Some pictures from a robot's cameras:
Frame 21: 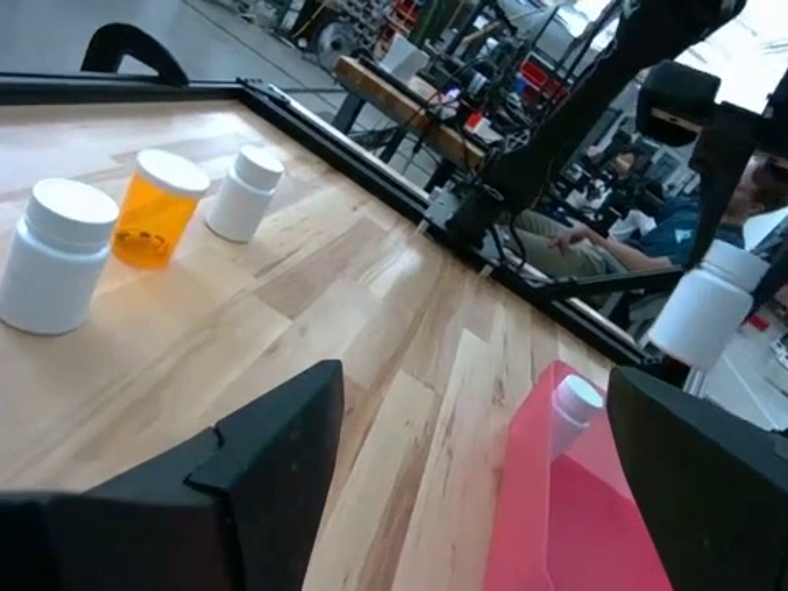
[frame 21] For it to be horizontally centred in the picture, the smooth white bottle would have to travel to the left.
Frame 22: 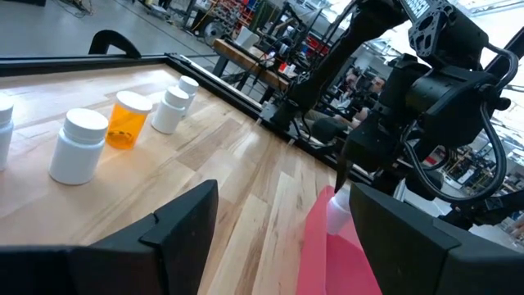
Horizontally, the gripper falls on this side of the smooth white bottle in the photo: right
